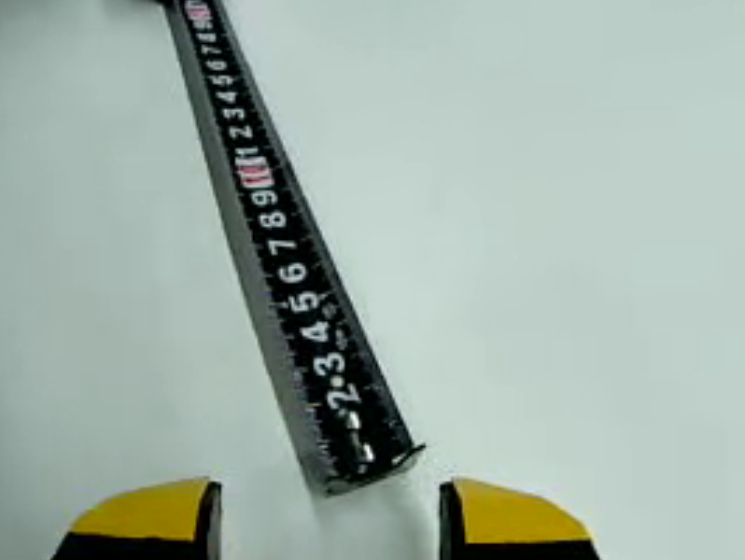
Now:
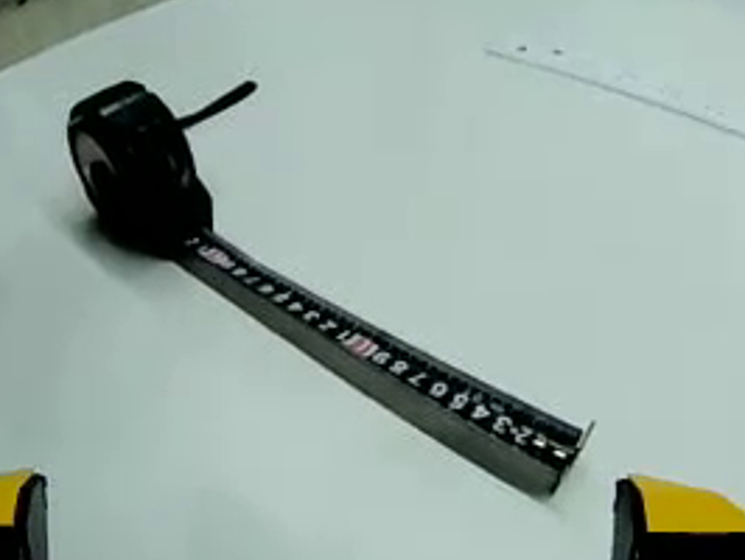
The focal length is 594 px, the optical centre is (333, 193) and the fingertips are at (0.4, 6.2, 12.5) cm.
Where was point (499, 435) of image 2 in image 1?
[312, 379]
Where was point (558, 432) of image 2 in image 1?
[384, 424]
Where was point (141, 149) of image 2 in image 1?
out of view
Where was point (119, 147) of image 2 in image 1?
out of view
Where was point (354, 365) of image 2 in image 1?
[231, 195]
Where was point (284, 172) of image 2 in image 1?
out of view
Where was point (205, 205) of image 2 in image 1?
out of view
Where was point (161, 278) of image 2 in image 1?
[141, 18]
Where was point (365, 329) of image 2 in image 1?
[276, 154]
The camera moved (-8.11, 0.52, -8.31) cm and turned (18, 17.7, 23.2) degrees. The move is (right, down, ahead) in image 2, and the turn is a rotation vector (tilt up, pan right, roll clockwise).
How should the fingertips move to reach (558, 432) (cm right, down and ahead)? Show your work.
In image 1: (384, 424)
Lens distortion: too large to triangulate
Estimated depth ≈ 19.9 cm
Right of the camera ≈ 8.4 cm
Down from the camera ≈ 9.0 cm
From the fingertips = (right, down, depth) - fingertips = (8.4, 9.0, 19.9) - (0.4, 6.2, 12.5) = (8.0, 2.8, 7.4) cm
Between the fingers? no
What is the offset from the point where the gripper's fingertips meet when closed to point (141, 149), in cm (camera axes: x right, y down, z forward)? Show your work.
In image 1: out of view, so can't triangulate
Estimated depth ≈ 29.5 cm
Right of the camera ≈ -9.9 cm
Down from the camera ≈ -2.2 cm
From the fingertips = (right, down, depth) - fingertips = (-9.9, -2.2, 29.5) - (0.4, 6.2, 12.5) = (-10.3, -8.4, 17.0) cm
Between the fingers? no
